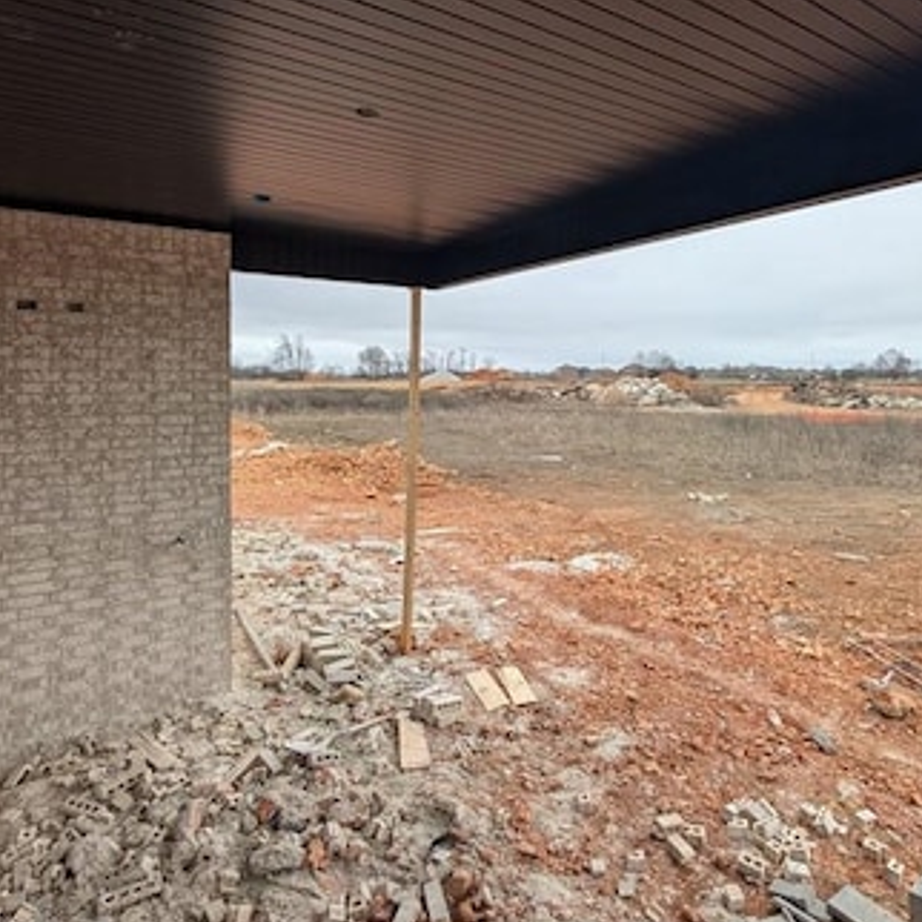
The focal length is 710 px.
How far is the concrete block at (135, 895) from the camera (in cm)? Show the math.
Edge pixels: (96, 909), (164, 882)
Real span ≈ 33.3 cm
Apparent span = √((164 − 96)² + (909 − 882)²) = 73 px
Distance = focal length × real span ÷ apparent span = 710 × 33.3 ÷ 73 = 323.9 cm
